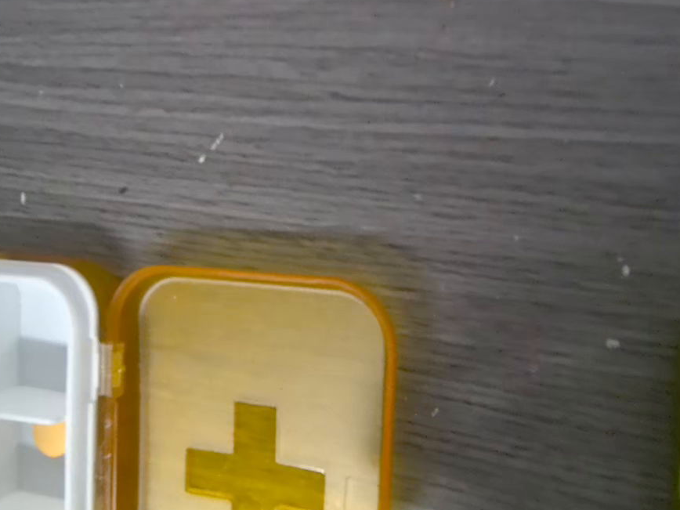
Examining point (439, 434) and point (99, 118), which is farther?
point (99, 118)

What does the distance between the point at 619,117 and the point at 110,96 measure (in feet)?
0.400

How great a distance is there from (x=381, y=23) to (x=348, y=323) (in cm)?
6.4

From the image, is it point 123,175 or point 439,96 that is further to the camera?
point 123,175

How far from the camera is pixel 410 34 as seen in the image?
0.386 feet

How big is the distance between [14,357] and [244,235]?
0.229 feet

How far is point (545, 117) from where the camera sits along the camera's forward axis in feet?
0.359

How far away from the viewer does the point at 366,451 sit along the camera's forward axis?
0.394 feet

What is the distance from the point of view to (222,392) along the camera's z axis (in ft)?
0.429

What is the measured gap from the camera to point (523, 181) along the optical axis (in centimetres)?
11.1

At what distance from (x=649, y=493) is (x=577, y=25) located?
3.57 inches

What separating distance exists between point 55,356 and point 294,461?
6.8 cm

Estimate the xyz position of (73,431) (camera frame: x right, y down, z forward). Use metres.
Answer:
(-0.062, 0.039, 0.124)

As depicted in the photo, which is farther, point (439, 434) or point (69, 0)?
point (69, 0)

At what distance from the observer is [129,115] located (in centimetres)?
13.9

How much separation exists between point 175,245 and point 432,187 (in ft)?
0.218

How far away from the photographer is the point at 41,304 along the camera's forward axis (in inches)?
5.47

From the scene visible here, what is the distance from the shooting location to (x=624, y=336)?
106 mm

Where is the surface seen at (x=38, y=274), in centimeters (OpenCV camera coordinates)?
(-7.1, 0.5, 12.6)

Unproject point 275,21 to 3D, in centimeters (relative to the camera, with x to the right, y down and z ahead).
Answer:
(-1.5, -5.1, 12.7)

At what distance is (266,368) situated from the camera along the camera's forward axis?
0.127 m
